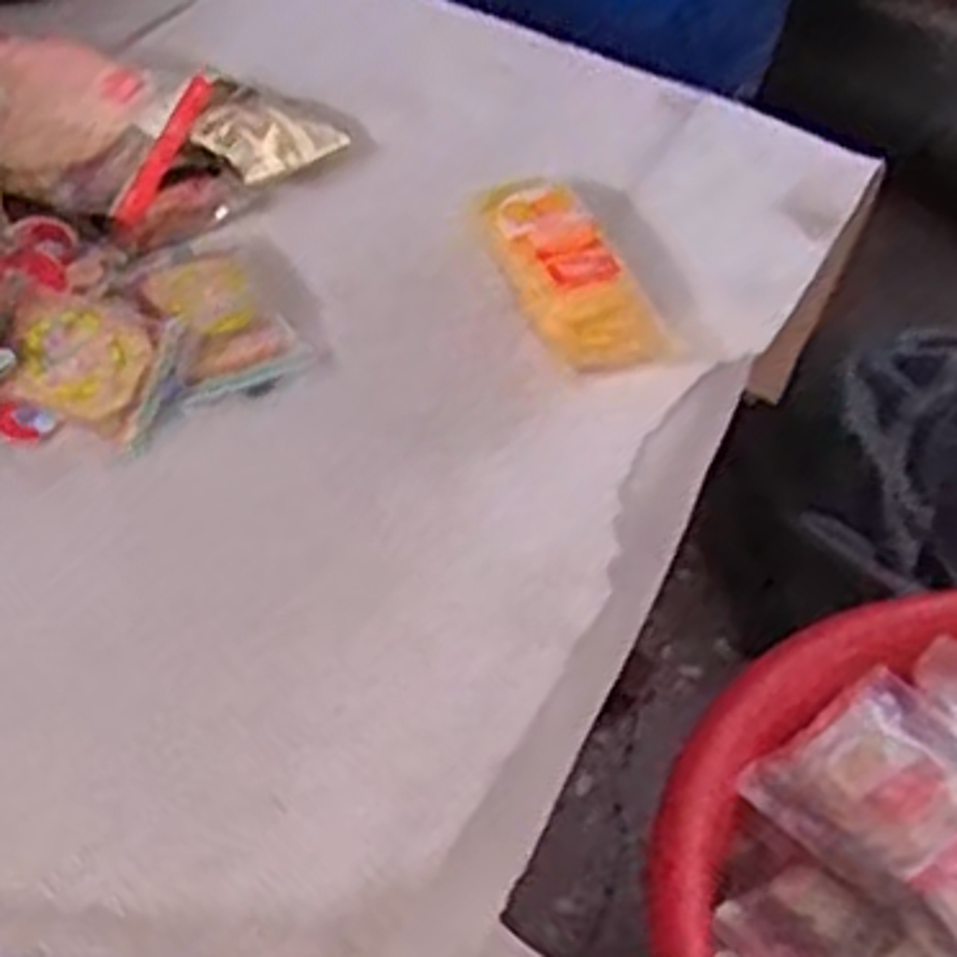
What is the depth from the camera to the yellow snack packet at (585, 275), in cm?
55.7
